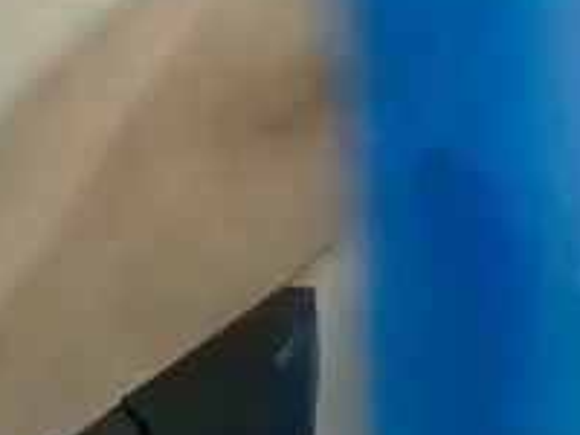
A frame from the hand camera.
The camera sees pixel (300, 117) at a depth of 4.8 in.
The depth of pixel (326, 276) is 5.2 in.
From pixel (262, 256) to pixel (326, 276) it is 0.4 in.
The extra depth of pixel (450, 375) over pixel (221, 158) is 0.9 in.
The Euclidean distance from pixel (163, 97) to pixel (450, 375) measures 2.4 in.
